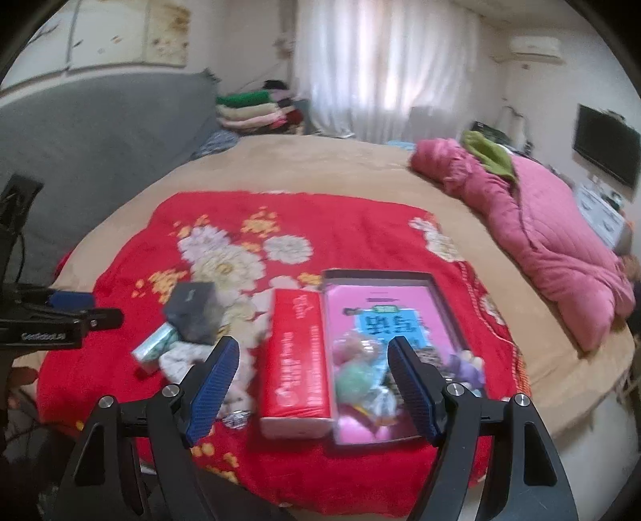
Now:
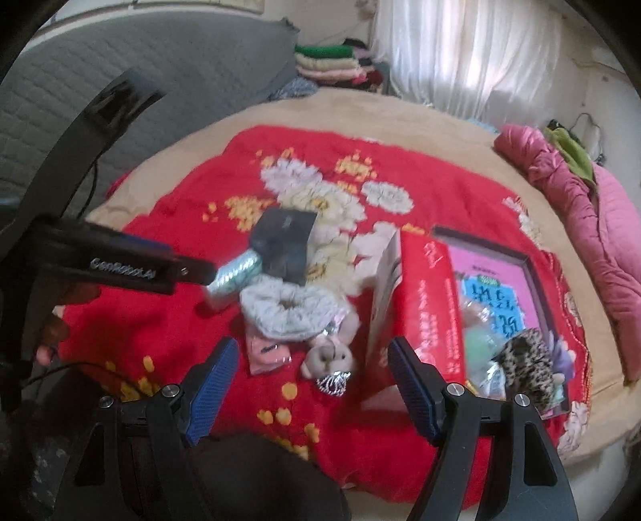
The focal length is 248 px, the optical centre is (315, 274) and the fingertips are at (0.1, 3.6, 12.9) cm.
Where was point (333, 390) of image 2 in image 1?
[234, 425]
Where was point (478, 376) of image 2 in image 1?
[368, 401]
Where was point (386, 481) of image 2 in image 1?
[308, 496]
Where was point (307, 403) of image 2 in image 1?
[222, 437]
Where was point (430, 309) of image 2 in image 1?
[294, 355]
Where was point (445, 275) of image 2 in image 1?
[312, 323]
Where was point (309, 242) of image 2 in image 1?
[210, 309]
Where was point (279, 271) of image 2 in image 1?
[191, 337]
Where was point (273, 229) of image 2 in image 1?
[181, 302]
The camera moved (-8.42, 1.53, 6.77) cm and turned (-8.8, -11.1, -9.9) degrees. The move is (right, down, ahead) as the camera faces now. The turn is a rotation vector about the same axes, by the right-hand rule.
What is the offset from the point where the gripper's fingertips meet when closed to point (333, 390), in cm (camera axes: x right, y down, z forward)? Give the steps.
Match in image 1: (234, 425)
Lens distortion: too large to triangulate
Depth by eye ≈ 20.7 cm
Right of the camera ≈ 1.6 cm
Down from the camera ≈ 10.5 cm
From the fingertips = (right, down, depth) - fingertips = (1.6, 10.5, 20.7) - (0.1, 3.6, 12.9) = (1.5, 6.9, 7.8) cm
Would closing now pinch that exact spot? no
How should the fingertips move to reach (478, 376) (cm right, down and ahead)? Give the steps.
Match in image 1: (368, 401)
Lens distortion: too large to triangulate
Depth by eye ≈ 20.8 cm
Right of the camera ≈ 17.6 cm
Down from the camera ≈ 11.0 cm
From the fingertips = (right, down, depth) - fingertips = (17.6, 11.0, 20.8) - (0.1, 3.6, 12.9) = (17.5, 7.4, 7.9) cm
Would closing now pinch that exact spot? no
